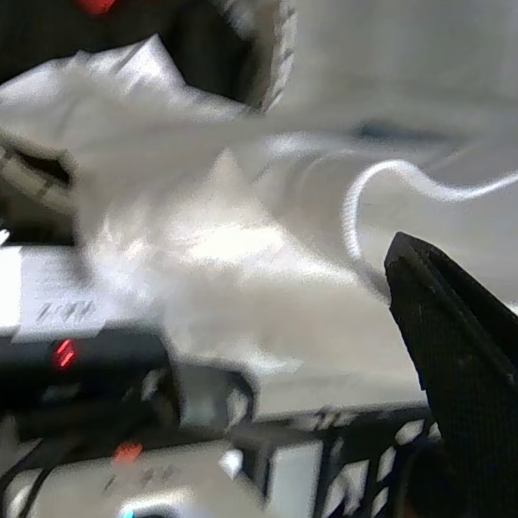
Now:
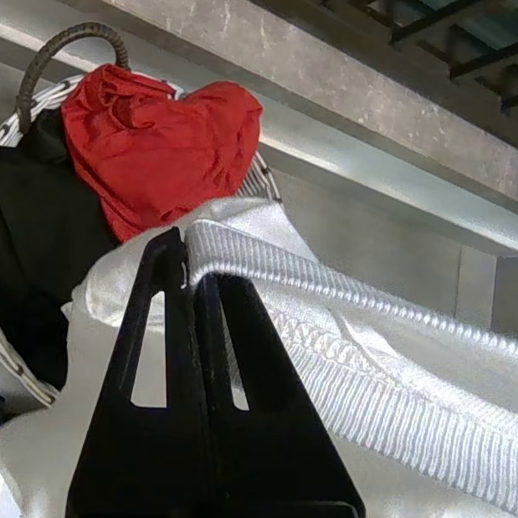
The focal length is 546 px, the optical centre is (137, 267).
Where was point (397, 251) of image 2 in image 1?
[432, 4]
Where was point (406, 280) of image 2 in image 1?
[442, 38]
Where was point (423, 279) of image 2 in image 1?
[461, 35]
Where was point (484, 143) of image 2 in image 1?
out of view
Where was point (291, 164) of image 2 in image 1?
out of view
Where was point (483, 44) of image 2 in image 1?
out of view
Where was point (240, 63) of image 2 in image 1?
out of view
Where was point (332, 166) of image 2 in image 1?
out of view
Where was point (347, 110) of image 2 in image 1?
out of view
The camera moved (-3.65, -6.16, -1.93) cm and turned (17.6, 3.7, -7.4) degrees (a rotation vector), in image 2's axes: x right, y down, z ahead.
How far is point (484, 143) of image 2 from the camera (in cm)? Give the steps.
Same point in image 1: out of view, so can't triangulate
Depth by eye ≈ 94.6 cm
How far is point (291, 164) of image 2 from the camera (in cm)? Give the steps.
Same point in image 1: out of view, so can't triangulate
Depth by eye ≈ 107.3 cm
